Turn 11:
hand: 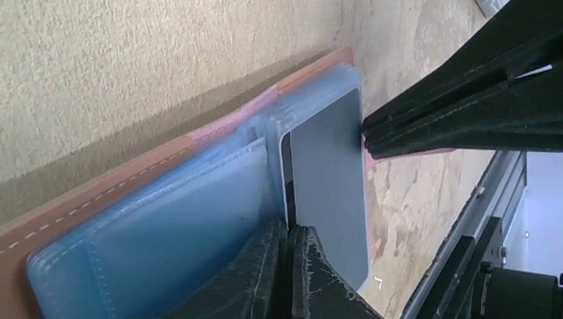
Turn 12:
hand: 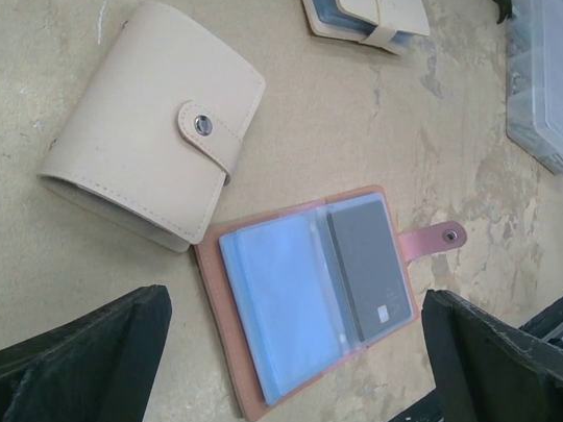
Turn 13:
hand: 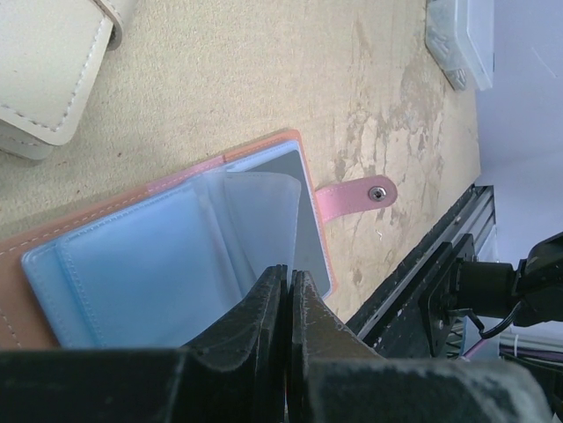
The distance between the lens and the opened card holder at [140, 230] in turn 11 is 4.3 inches.
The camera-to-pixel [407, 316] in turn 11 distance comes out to 11.2 inches.
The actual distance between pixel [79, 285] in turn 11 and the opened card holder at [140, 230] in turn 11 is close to 0.7 inches.
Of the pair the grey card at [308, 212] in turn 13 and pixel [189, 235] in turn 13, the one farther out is the grey card at [308, 212] in turn 13.
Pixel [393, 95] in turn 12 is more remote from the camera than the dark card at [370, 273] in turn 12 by 2.7 inches.
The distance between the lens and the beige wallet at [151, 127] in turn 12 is 8.2 inches.
